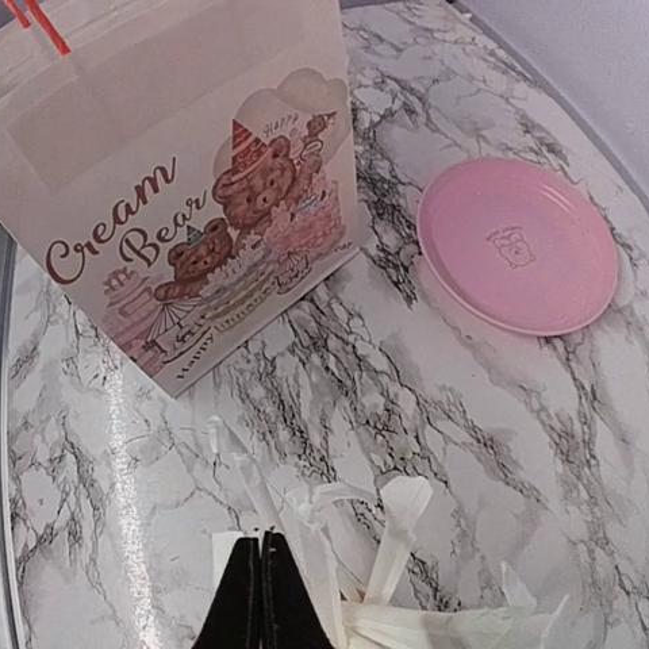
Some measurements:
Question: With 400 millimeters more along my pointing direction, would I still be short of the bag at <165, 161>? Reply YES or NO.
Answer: NO

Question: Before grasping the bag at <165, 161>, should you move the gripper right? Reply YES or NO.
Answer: NO

